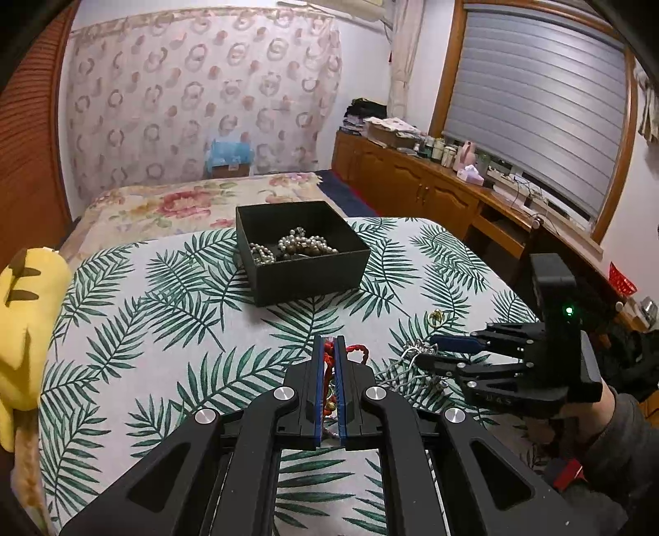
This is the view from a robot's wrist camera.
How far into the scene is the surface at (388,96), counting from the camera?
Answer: Approx. 192.6 centimeters.
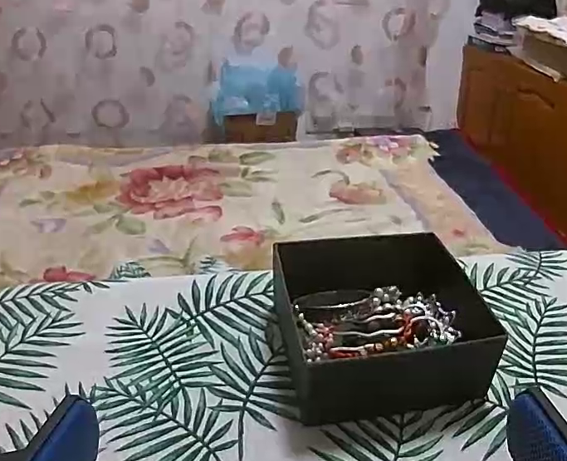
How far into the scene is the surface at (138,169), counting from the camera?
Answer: Approx. 135.4 centimeters.
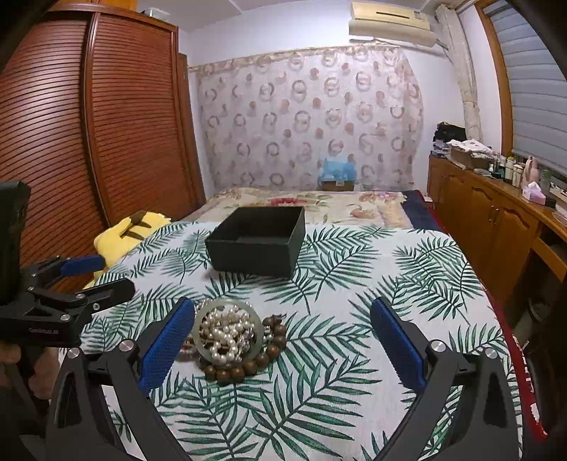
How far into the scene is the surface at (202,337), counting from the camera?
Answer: Approx. 19.6 centimeters.
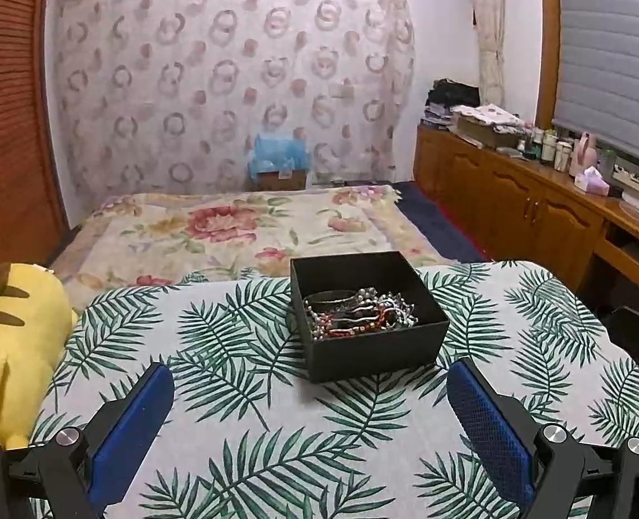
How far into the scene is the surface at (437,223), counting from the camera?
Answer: Approx. 129.1 centimeters.
